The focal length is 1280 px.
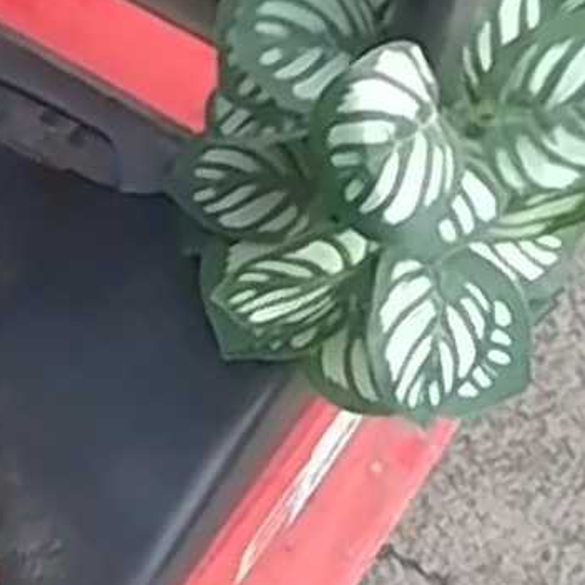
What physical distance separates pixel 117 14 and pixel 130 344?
0.328 m

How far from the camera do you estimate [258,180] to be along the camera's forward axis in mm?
585

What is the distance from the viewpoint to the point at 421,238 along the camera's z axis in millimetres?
471

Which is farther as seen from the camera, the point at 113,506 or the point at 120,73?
the point at 120,73

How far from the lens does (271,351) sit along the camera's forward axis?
0.571 m

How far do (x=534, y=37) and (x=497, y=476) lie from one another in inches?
68.20

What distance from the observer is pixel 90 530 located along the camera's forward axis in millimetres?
555

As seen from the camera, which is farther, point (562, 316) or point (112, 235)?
point (562, 316)

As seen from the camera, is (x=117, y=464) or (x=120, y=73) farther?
(x=120, y=73)

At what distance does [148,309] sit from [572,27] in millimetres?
222

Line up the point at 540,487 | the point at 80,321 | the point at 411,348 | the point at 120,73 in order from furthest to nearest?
1. the point at 540,487
2. the point at 120,73
3. the point at 80,321
4. the point at 411,348

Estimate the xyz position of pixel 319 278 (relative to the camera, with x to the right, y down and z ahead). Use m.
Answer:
(0.011, -0.005, 0.517)

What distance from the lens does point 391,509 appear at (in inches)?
69.46

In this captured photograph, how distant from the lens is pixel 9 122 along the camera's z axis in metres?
0.677

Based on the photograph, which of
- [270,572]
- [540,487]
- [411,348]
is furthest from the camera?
[540,487]

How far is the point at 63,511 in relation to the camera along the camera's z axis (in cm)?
55.8

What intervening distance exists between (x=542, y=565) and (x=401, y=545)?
0.228 metres

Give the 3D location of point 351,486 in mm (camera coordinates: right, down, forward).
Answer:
(81, 264, 1746)

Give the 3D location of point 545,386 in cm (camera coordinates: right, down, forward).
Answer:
(43.6, 16.5, 225.8)

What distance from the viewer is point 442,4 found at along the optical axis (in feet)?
1.556

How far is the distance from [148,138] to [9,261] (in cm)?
10.0

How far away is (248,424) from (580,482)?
1.673 metres

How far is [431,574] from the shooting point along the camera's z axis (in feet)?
6.693
